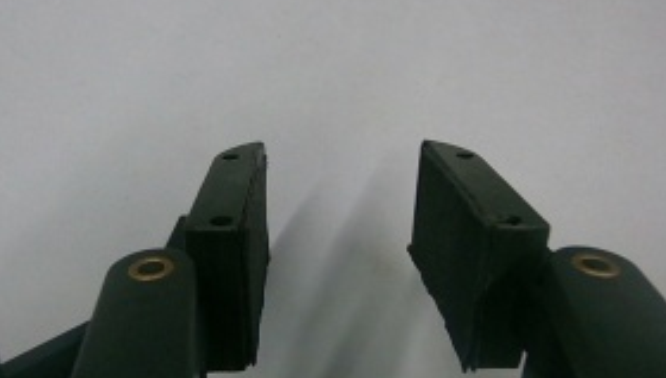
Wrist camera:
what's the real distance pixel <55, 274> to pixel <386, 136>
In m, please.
0.084 m
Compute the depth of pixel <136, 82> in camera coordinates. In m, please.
0.136 m
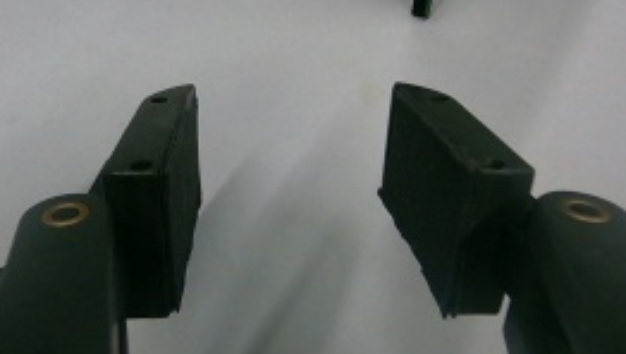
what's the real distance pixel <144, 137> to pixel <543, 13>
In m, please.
0.145 m
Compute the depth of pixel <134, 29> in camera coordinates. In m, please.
0.135 m
